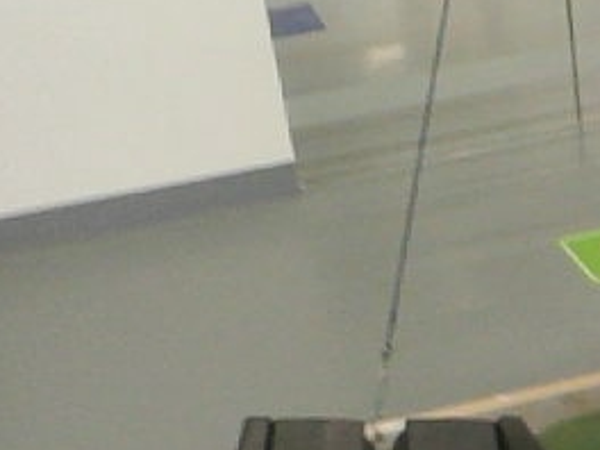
the point at (12, 135) depth from viewpoint = 327 cm
the point at (510, 269) distance from viewpoint = 265 cm
the point at (96, 180) vs the point at (105, 448) nearer camera = the point at (105, 448)
how much farther the point at (62, 19) is than the point at (344, 444) = 307 cm
the point at (117, 144) depth value = 330 cm
